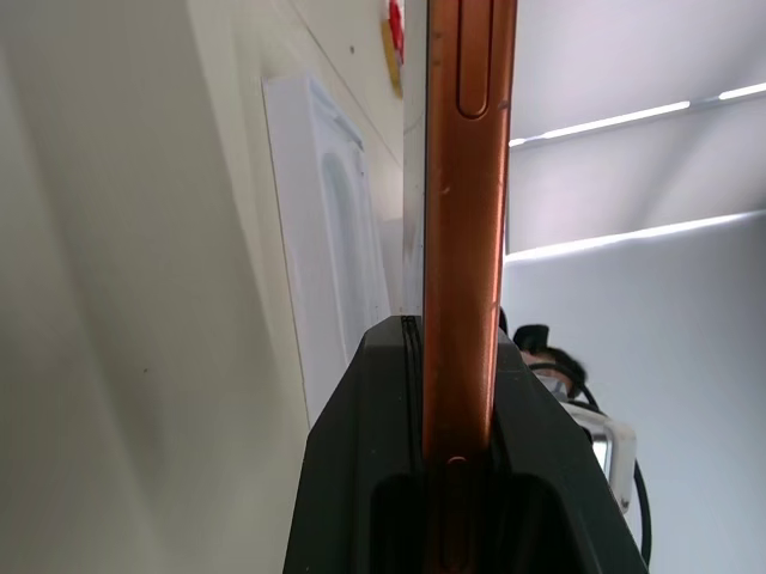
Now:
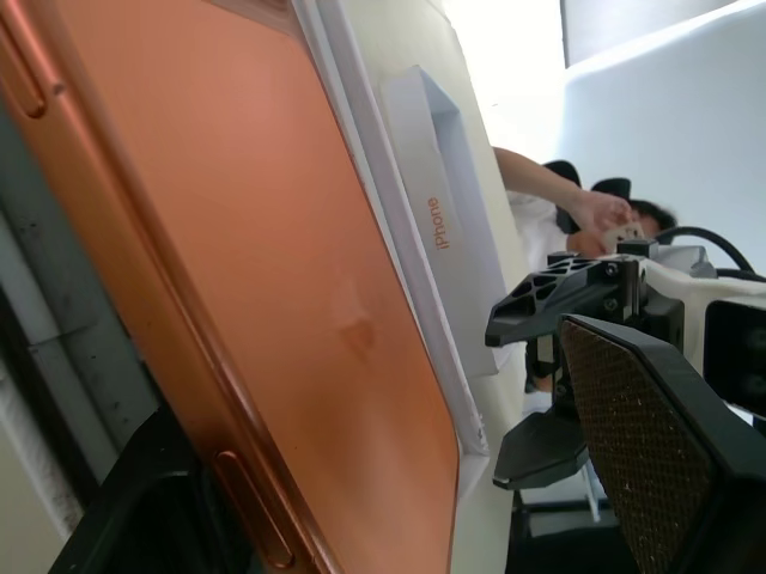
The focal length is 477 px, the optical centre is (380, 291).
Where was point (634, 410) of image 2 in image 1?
on the gripper
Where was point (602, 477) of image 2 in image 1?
on the gripper
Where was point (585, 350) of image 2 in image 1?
on the gripper
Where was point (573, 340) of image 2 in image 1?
on the gripper
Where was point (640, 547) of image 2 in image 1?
on the gripper
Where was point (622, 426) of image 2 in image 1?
on the gripper
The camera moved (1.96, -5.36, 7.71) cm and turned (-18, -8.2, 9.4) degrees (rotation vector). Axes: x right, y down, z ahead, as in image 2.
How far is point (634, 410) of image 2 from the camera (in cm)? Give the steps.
Same point in image 1: it moves with the camera, so can't triangulate
Depth by eye ≈ 7.1 cm
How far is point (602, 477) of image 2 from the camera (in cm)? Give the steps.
Same point in image 1: it moves with the camera, so can't triangulate
Depth by eye ≈ 8.2 cm
